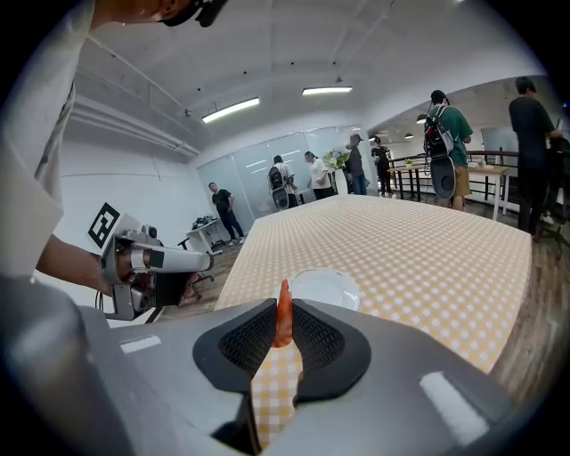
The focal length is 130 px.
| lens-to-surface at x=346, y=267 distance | 0.3 m |
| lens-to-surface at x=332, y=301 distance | 0.2 m |
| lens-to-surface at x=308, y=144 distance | 3.4 m |
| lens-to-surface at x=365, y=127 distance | 3.3 m |
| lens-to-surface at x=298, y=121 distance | 3.1 m |
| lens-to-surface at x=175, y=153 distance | 2.6 m |
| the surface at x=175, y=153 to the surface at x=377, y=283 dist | 4.4 m |
